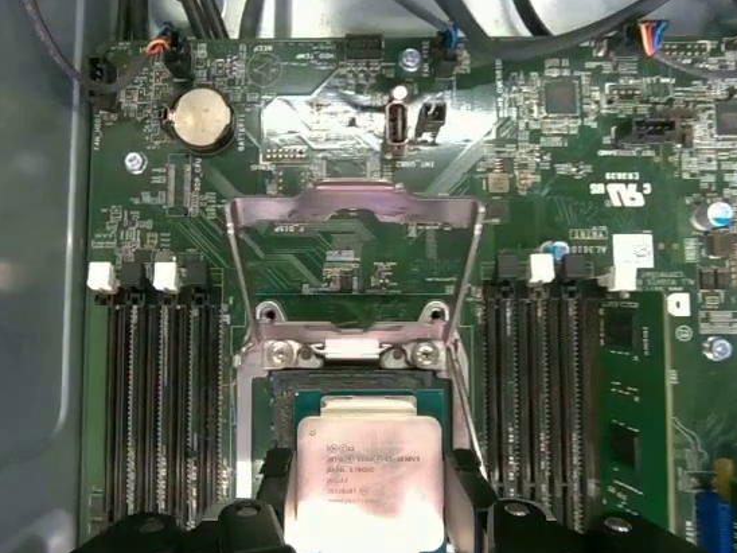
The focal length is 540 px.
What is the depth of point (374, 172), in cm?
18.1
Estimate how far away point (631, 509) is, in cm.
15.2
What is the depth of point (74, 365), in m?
0.174
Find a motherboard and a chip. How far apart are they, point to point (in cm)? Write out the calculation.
Motherboard: pixel (558, 215), depth ≈ 17.9 cm
Chip: pixel (561, 92), depth ≈ 18.3 cm
Difference in the image plane ≈ 4.3 cm
Depth difference = 18.3 - 17.9 = 0.4 cm
Total distance = √(difference in the image plane² + depth difference²) = √(4.3² + 0.4²) = 4.3 cm
